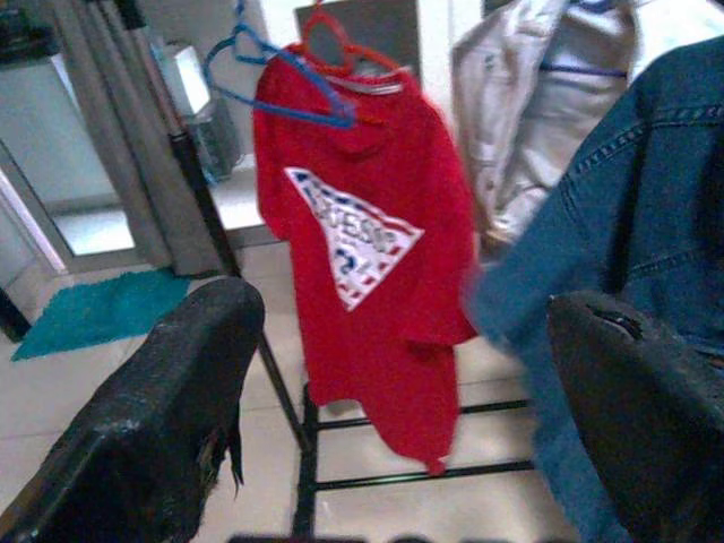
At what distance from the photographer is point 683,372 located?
0.064 metres

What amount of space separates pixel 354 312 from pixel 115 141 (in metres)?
0.884

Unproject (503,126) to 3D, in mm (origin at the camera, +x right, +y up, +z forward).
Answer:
(157, 163, 518)

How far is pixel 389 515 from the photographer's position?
825 mm

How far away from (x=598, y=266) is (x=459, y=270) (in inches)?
6.16

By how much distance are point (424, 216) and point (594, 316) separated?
42.4 cm

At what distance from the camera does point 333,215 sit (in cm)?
62.0

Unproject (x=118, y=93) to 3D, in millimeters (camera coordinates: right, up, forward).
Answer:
(-598, 430, 1106)

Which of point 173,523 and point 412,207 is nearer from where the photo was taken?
point 173,523

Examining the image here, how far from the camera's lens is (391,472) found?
2.918ft

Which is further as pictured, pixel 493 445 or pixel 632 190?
pixel 493 445

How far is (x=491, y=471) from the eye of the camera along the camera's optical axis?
863 millimetres

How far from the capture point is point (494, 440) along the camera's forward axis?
907 millimetres

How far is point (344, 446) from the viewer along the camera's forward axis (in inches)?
37.20

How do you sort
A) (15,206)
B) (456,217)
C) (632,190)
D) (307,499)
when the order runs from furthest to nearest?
(15,206) > (307,499) > (456,217) > (632,190)

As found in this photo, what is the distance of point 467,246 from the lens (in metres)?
0.479

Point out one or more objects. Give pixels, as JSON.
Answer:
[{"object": "empty blue hanger", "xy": [277, 95]}]

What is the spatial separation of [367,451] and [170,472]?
0.930 m
